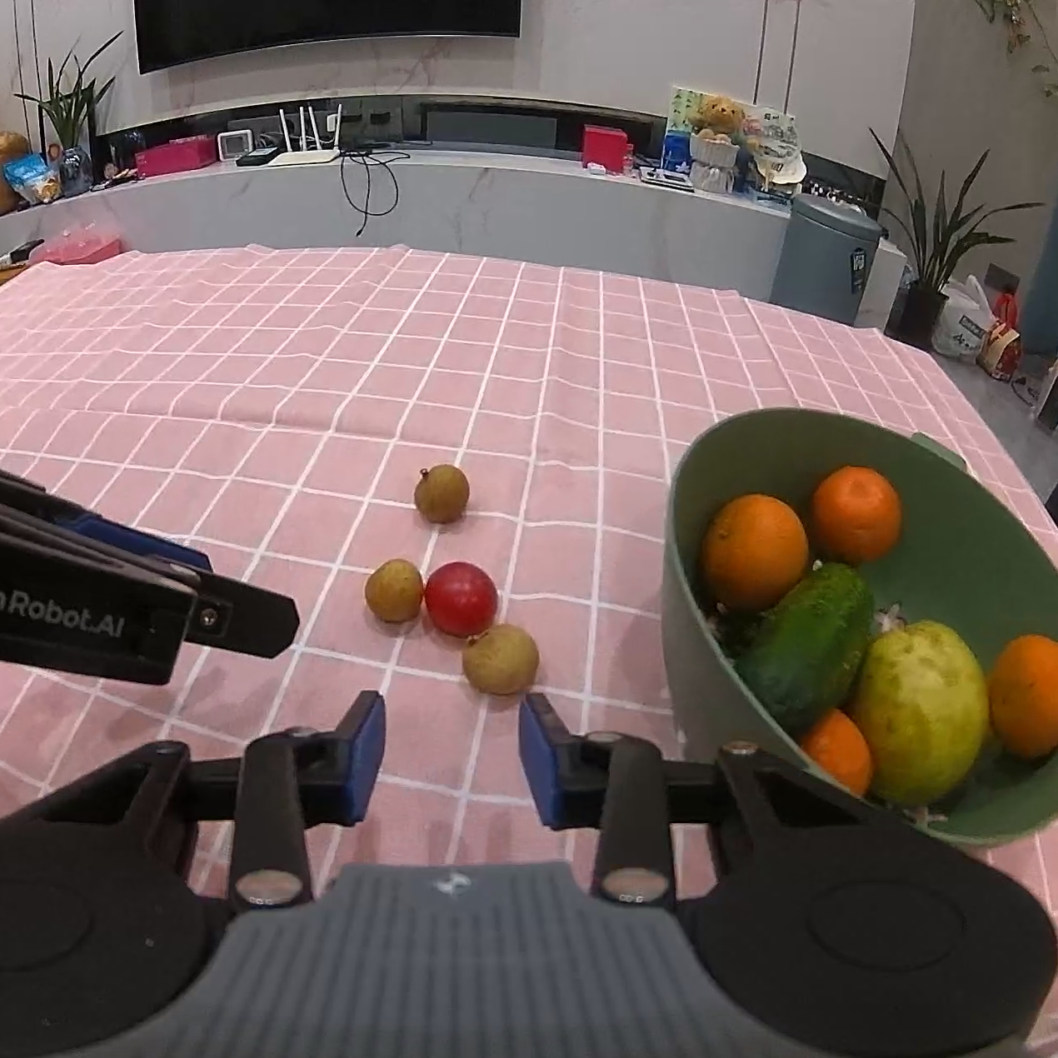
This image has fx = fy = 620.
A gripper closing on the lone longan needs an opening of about 2.6 cm.
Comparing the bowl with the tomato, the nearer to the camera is the bowl.
